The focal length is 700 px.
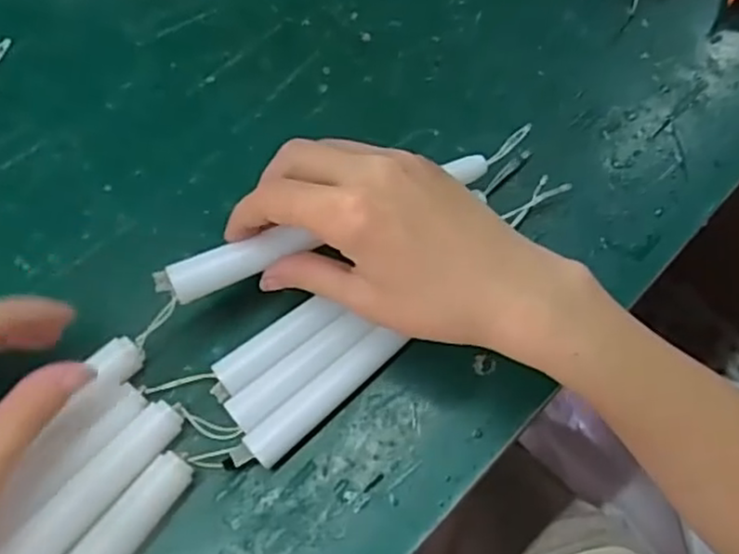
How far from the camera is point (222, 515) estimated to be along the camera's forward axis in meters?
0.307

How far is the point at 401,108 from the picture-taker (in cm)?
37.7

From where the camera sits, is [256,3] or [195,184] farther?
[256,3]

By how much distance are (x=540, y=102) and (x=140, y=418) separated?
25.1cm

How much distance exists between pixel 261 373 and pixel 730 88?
0.290 m

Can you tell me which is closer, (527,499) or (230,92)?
(230,92)

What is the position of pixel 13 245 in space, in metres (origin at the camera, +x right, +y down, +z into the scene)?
(-0.170, -0.016, 0.363)

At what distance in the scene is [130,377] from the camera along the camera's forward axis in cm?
32.6

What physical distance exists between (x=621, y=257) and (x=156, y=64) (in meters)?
0.268

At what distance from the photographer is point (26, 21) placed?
0.414 m

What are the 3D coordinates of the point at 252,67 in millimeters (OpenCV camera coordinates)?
(-63, -115, 392)

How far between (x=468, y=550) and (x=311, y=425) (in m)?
0.286

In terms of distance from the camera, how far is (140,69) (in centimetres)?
39.6

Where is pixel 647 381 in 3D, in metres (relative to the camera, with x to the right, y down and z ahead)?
(0.105, 0.039, 0.257)

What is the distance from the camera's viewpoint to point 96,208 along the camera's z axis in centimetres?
36.8

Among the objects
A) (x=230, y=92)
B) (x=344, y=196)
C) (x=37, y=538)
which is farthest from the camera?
(x=230, y=92)

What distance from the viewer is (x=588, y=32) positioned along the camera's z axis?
0.388 metres

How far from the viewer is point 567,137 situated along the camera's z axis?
0.363 metres

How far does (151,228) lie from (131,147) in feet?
0.161

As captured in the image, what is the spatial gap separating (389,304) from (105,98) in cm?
21.9

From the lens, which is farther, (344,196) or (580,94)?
(580,94)

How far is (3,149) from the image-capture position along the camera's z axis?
0.383 meters

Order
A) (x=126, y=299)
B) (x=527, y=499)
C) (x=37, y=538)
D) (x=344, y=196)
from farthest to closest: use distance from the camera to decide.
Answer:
(x=527, y=499), (x=126, y=299), (x=37, y=538), (x=344, y=196)
